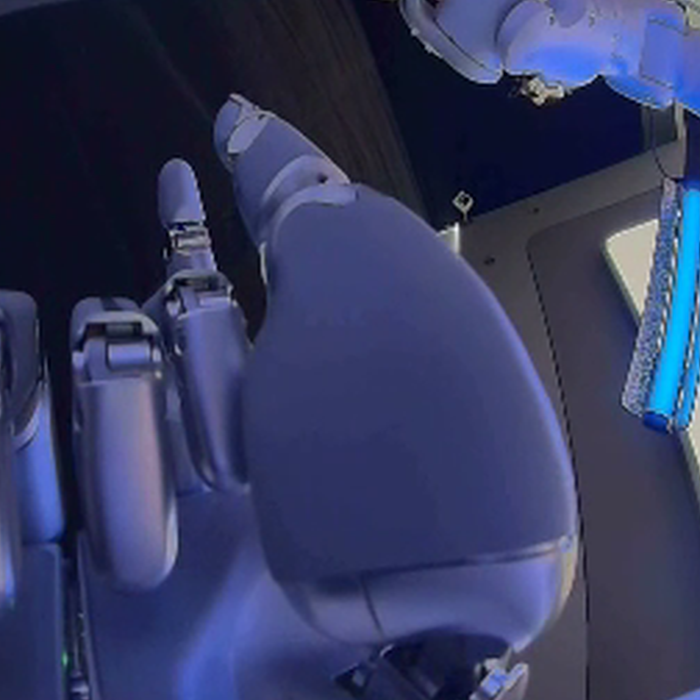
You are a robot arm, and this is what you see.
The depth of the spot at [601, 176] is 2407 millimetres.
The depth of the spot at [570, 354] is 2145 millimetres.
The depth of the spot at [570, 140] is 2362 millimetres.
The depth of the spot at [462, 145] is 2571 millimetres.
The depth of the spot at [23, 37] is 194 millimetres.
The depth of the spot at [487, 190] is 2775 millimetres.
